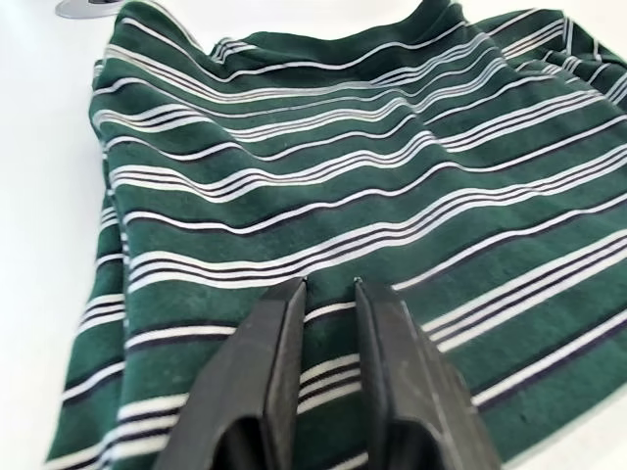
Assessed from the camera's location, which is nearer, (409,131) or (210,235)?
(210,235)

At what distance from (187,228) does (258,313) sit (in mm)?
48

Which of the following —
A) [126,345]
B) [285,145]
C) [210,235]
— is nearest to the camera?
[126,345]

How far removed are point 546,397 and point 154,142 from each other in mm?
159

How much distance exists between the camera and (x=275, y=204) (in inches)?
4.52

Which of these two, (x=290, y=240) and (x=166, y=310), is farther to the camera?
(x=290, y=240)

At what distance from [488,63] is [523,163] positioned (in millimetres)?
70

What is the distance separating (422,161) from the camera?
0.132 metres

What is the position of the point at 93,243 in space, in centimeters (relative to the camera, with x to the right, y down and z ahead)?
(-9.0, -0.5, 11.8)

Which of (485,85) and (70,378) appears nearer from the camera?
(70,378)

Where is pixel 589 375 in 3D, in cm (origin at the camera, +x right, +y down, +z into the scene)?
(7.6, 3.4, 8.3)

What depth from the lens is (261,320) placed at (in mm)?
70

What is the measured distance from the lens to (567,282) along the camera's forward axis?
0.099m

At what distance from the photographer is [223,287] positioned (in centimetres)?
9.3

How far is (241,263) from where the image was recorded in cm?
10.1

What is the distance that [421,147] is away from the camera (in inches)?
5.38

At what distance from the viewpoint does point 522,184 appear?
0.415ft

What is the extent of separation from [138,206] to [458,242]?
112 millimetres

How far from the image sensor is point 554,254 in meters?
0.105

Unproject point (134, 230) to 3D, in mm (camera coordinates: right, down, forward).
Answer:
(-59, -8, 95)

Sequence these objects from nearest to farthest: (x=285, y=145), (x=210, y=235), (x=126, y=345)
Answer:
(x=126, y=345)
(x=210, y=235)
(x=285, y=145)

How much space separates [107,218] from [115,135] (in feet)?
0.106

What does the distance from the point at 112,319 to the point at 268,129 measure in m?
0.104
